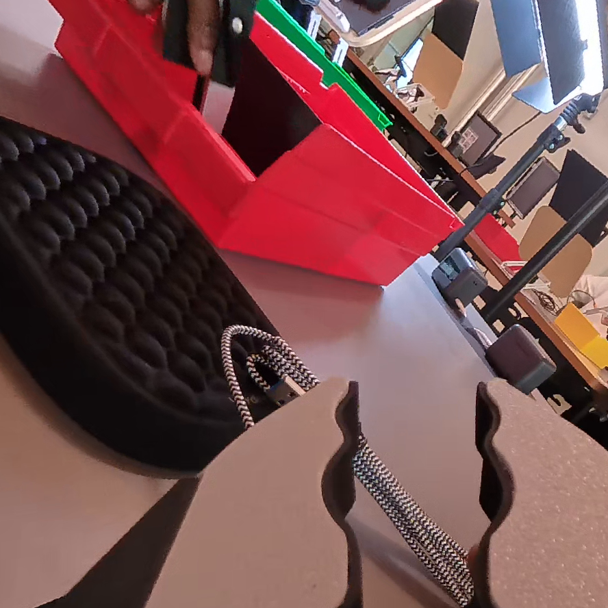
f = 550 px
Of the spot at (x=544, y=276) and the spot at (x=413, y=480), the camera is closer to the spot at (x=413, y=480).
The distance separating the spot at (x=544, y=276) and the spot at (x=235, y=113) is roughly one thousand eight hundred seventy-two millimetres.
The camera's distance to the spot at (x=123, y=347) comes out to two hundred seven millimetres.
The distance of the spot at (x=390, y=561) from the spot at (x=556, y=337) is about one thousand eight hundred eight millimetres.
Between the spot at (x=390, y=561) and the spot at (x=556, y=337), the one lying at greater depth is the spot at (x=556, y=337).
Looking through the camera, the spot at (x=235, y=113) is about five hundred forty-eight millimetres away.
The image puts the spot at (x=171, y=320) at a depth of two hundred thirty-nine millimetres.
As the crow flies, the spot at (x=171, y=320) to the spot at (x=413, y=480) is one hundred sixty-five millimetres.
